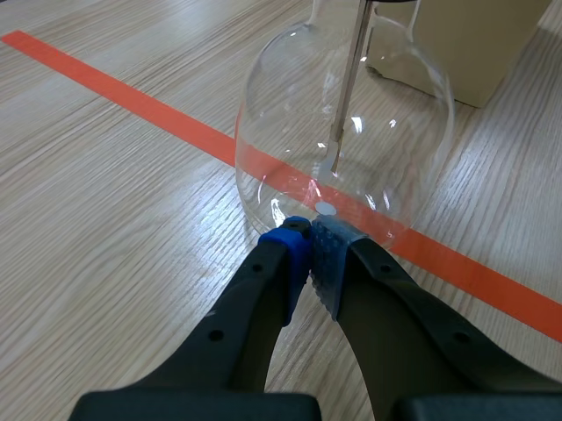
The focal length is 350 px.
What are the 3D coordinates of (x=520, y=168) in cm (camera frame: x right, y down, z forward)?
(15.1, -3.2, 21.9)

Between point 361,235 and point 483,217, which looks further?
point 483,217

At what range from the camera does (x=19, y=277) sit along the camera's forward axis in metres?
0.165

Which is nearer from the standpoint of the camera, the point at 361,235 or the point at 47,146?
the point at 361,235

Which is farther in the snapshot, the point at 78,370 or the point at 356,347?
the point at 78,370

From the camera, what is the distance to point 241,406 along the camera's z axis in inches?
1.89

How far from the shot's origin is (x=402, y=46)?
25.3 centimetres

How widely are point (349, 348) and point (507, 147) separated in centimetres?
18.0

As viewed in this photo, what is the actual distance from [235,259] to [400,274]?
3.62 inches

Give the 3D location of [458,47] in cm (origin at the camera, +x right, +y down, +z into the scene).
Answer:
(11.9, -11.6, 23.3)

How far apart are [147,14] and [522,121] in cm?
33.3

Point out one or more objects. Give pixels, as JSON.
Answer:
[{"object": "thin rod", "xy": [351, 79]}]

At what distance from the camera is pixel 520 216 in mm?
197

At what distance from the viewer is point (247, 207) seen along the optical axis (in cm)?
20.0

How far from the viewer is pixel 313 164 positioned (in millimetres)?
243

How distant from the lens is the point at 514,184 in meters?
0.211

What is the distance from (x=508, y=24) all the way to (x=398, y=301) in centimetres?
21.4

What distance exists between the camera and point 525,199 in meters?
0.204
